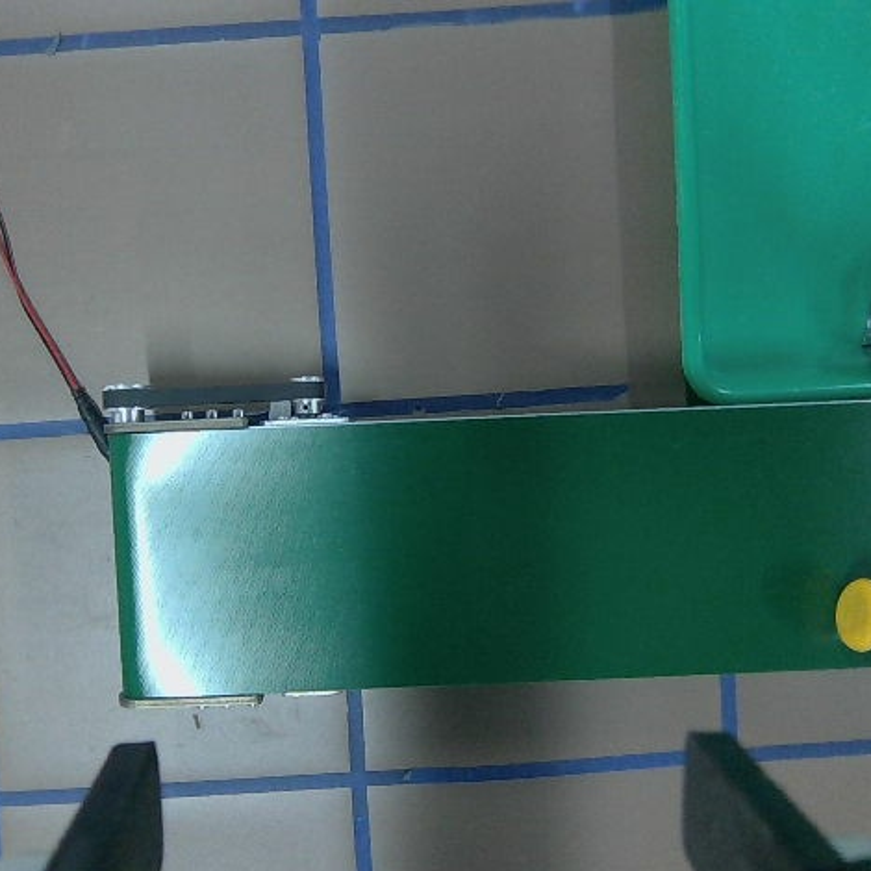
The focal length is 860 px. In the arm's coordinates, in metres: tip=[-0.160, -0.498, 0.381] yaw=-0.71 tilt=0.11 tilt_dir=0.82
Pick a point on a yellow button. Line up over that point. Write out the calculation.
Yellow button: at (864, 606)
Spot straight below the gripper: (374, 549)
Gap right in the image ≈ 0.261 m
Gap up in the image ≈ -0.035 m
Image right, in the arm's axes = (cos(yaw), sin(yaw)) = (cos(-0.71), sin(-0.71)) = (0.758, -0.652)
Image up, in the arm's axes = (-sin(yaw), cos(yaw)) = (0.652, 0.758)
Move = gap right × image right + gap up × image up = 0.261 × (0.758, -0.652) + (-0.035) × (0.652, 0.758) = (0.175, -0.197) m
Goal = tip + move = (-0.160, -0.498) + (0.175, -0.197) = (0.015, -0.695) m
Length of the move = √(0.175² + (-0.197)²) = 0.264 m
Lined up already (within 0.02 m)? 0.264 ≥ 0.02, so no
